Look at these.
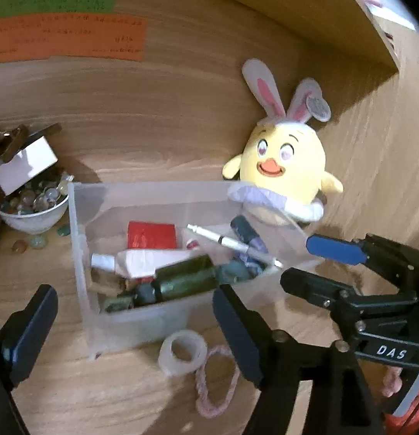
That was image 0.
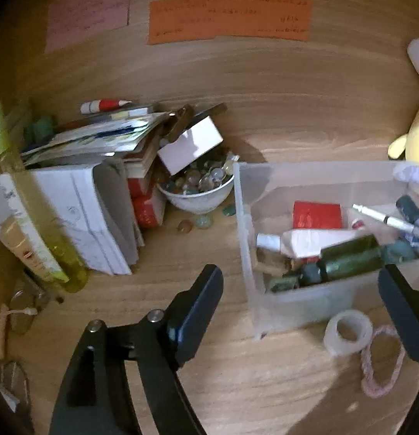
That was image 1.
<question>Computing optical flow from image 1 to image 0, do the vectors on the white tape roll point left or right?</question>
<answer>Left</answer>
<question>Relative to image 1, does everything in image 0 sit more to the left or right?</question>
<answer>Left</answer>
